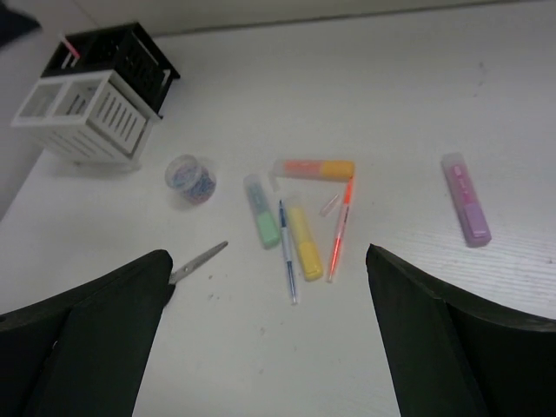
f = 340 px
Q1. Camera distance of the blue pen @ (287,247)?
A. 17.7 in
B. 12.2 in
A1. A. 17.7 in

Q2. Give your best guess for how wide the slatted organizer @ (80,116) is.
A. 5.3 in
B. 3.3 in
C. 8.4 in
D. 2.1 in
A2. C. 8.4 in

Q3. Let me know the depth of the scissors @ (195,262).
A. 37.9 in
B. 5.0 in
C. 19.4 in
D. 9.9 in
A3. C. 19.4 in

